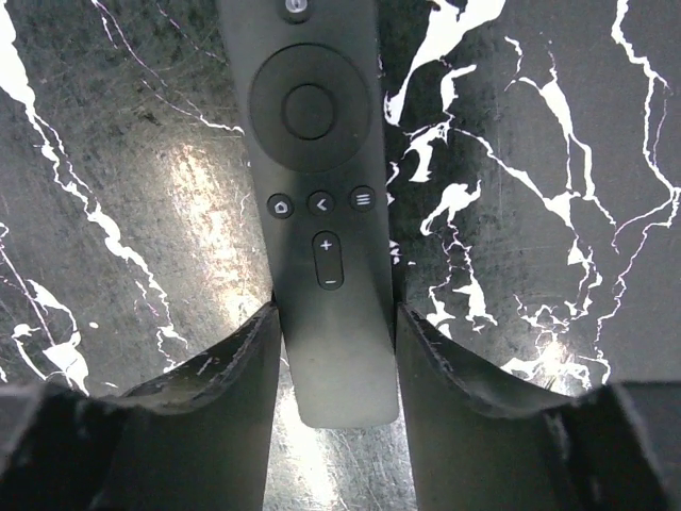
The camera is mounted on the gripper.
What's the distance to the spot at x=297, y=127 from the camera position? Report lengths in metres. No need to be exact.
The spot at x=297, y=127 sits about 0.11 metres away.
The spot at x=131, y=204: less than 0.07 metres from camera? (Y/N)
N
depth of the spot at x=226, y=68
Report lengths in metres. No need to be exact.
Around 0.12 metres.
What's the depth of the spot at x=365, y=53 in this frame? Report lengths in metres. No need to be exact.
It's about 0.10 metres away.
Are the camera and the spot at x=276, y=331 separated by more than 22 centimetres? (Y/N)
N
